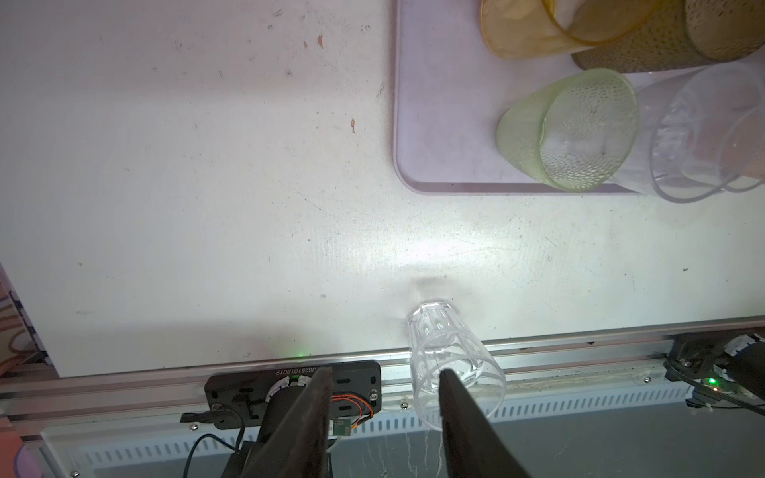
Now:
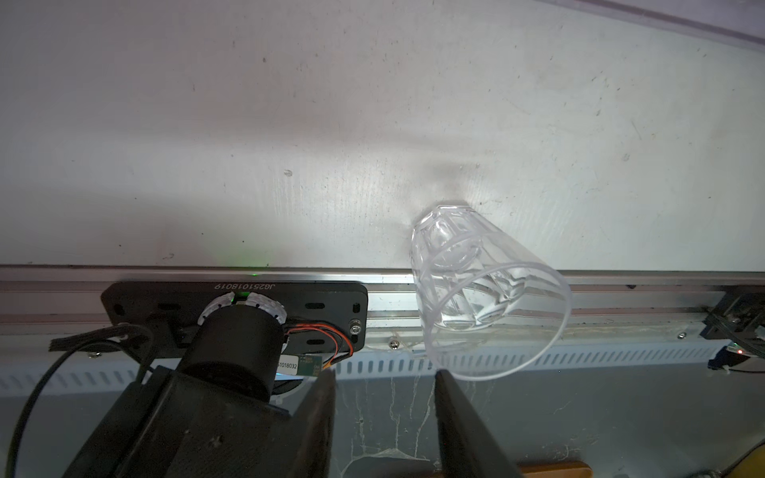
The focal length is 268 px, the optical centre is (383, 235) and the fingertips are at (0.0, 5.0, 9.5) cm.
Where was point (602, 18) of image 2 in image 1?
[506, 190]
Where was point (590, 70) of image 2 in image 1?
[507, 215]
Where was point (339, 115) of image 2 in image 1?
[351, 259]
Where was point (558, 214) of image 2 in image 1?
[511, 299]
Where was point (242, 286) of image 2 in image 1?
[294, 371]
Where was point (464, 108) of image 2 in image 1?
[429, 246]
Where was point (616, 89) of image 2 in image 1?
[529, 222]
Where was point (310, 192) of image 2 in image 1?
[337, 305]
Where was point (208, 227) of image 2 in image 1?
[272, 334]
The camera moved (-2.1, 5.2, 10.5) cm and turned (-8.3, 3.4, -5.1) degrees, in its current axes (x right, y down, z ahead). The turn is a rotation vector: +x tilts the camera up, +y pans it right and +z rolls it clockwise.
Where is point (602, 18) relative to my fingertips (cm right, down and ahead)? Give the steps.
Same point in image 1: (506, 190)
Lens distortion: small
Without the rotation = (506, 190) rotated by (8.3, -3.4, 5.1) degrees = (496, 161)
Disparity in y = 161 - 18 = 143 px
Pixels from centre = 161 - 235 = -74 px
Depth = (focal length · move down - pixels from centre · move ahead) / disparity = (268 · 5.2 - (-74) · 10.5) / 143 = (1393.6 - (-777)) / 143 = 2170.6 / 143 = 15.2 cm
Right of the camera ≈ 12.5 cm
Down from the camera ≈ -11.6 cm
Offset = (right, down, depth) - fingertips = (12.5, -11.6, 15.2) - (0.0, 5.0, 9.5) = (12.5, -16.6, 5.7) cm
Between the fingers? no
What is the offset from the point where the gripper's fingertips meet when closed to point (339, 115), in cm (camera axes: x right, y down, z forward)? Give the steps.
Same point in image 1: (351, 259)
Lens distortion: small, but non-square pixels can throw off triangulation
Depth ≈ 16.9 cm
Right of the camera ≈ -2.8 cm
Down from the camera ≈ -7.1 cm
Offset = (right, down, depth) - fingertips = (-2.8, -7.1, 16.9) - (0.0, 5.0, 9.5) = (-2.8, -12.1, 7.4) cm
Between the fingers? no
